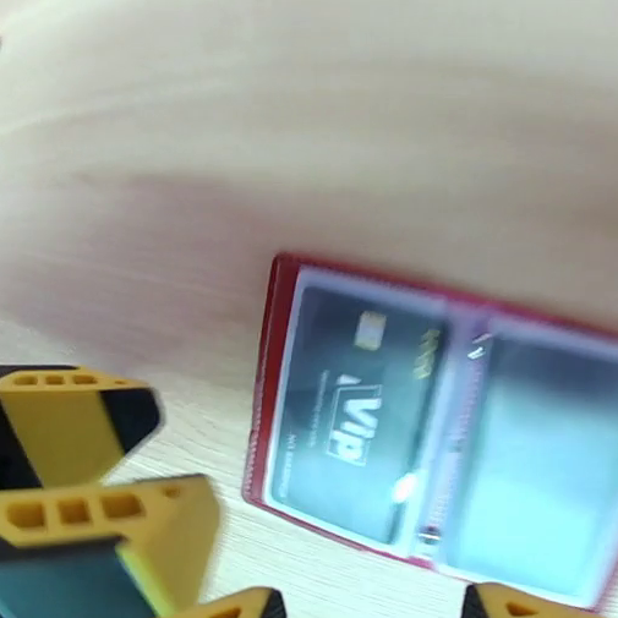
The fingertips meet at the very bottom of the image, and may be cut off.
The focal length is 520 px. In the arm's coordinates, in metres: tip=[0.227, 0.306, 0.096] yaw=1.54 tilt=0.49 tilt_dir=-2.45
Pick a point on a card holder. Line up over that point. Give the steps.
Card holder: at (466, 437)
Going straight down, the gripper lands at: (456, 472)
Gap right in the picture ≈ 0.004 m
Gap up in the picture ≈ 0.012 m
Picture right, in the arm's axes = (cos(yaw), sin(yaw)) = (cos(1.54), sin(1.54)) = (0.031, 1.000)
Picture up, in the arm's axes = (-sin(yaw), cos(yaw)) = (-1.000, 0.031)
Move = gap right * picture right + gap up * picture up = 0.004 * (0.031, 1.000) + 0.012 * (-1.000, 0.031) = (-0.012, 0.004) m
Target = tip + move = (0.227, 0.306) + (-0.012, 0.004) = (0.215, 0.310) m
Length of the move = sqrt((-0.012)^2 + 0.004^2) = 0.013 m
Lined up already (within 0.02 m)? 0.013 < 0.02, so yes
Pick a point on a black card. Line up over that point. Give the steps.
Black card: at (365, 356)
Going straight down, the gripper lands at: (456, 472)
Gap right in the picture ≈ -0.031 m
Gap up in the picture ≈ 0.037 m
Picture right, in the arm's axes = (cos(yaw), sin(yaw)) = (cos(1.54), sin(1.54)) = (0.031, 1.000)
Picture up, in the arm's axes = (-sin(yaw), cos(yaw)) = (-1.000, 0.031)
Move = gap right * picture right + gap up * picture up = -0.031 * (0.031, 1.000) + 0.037 * (-1.000, 0.031) = (-0.038, -0.030) m
Target = tip + move = (0.227, 0.306) + (-0.038, -0.030) = (0.189, 0.276) m
Length of the move = sqrt((-0.038)^2 + (-0.030)^2) = 0.048 m
Lined up already (within 0.02 m)? 0.048 >= 0.02, so no
